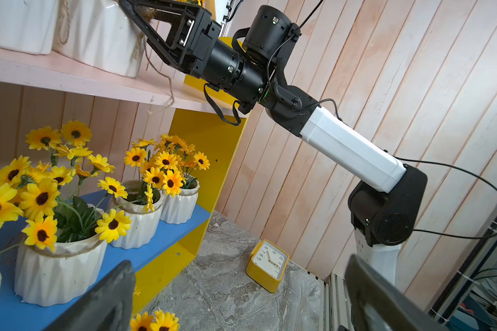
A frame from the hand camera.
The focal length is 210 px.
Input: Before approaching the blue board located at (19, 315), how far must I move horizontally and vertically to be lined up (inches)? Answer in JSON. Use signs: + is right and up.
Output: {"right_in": -9.5, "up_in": -6.9}
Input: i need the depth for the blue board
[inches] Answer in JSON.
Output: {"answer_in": 9.2}
